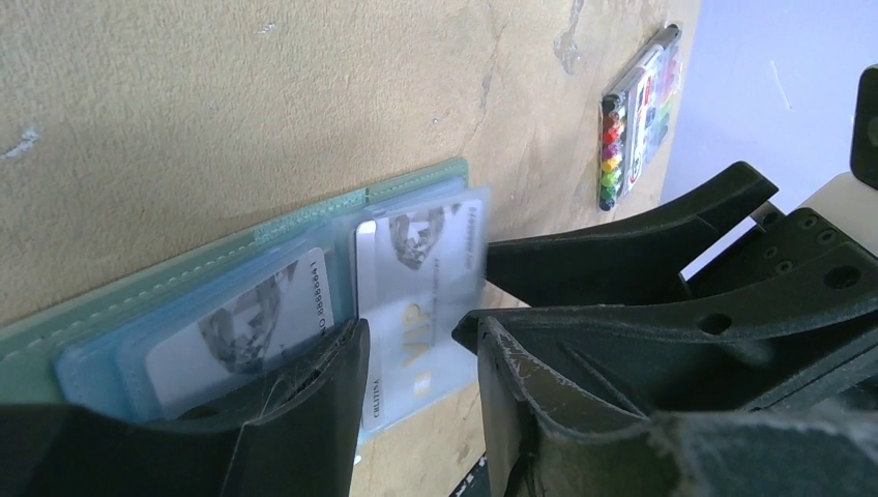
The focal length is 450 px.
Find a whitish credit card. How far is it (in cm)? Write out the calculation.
Pixel: (239, 342)
Edges: (155, 393), (327, 287)
Size in pixels = √((327 - 155)² + (393 - 287)²) = 202 px
True size ≈ 5.2 cm
Depth = focal length · true size / size in pixels = 450 · 5.2 / 202 = 11.6 cm
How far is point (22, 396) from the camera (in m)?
0.08
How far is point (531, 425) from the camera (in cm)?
6.6
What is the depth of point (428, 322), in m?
0.18
